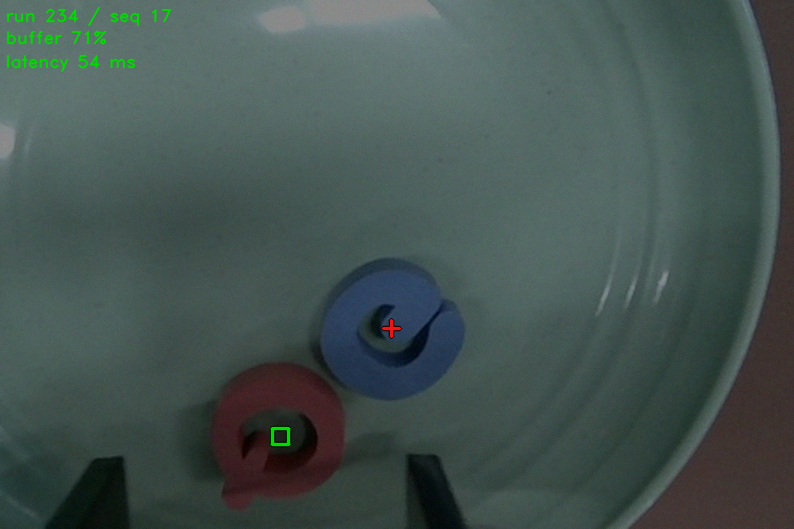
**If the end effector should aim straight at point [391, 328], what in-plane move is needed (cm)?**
right by 3 centimeters; up by 4 centimeters

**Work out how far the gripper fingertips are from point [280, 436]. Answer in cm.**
1 centimeter

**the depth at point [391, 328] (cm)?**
15 centimeters

